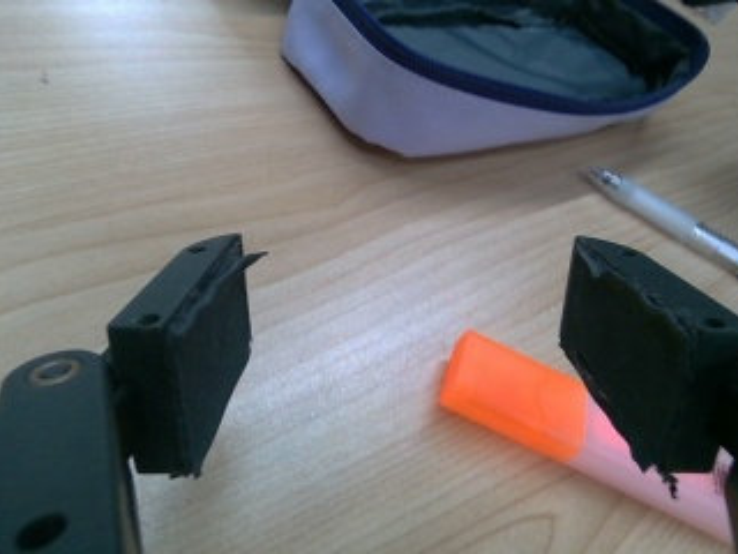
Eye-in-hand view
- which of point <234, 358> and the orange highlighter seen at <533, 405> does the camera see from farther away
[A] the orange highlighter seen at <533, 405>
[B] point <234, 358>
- A
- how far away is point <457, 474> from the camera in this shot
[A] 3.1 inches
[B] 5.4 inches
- B
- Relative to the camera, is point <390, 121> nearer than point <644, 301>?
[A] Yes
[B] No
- B
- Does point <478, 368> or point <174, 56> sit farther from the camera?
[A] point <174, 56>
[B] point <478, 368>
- A
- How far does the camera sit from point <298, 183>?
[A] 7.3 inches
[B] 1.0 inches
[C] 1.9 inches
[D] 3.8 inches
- A
